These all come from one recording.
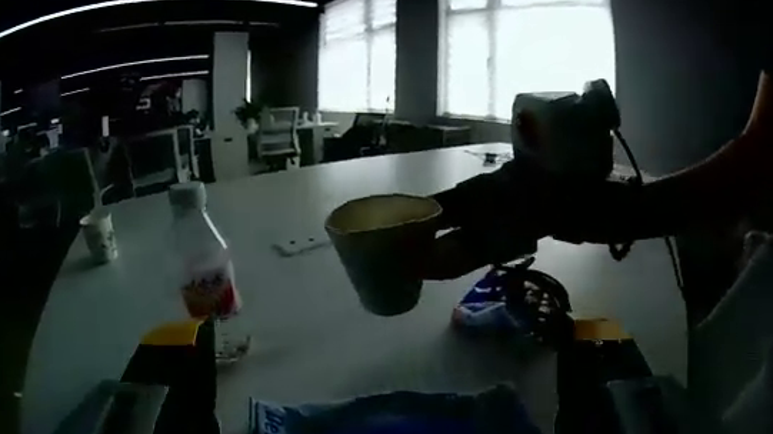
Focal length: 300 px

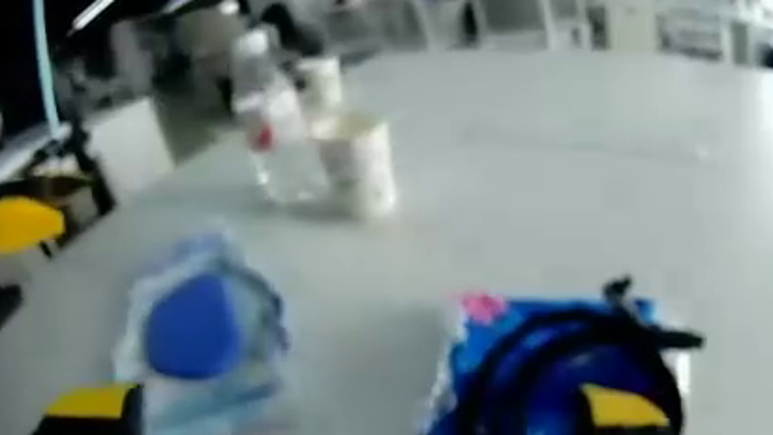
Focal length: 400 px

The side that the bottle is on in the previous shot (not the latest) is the left.
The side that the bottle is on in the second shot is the left.
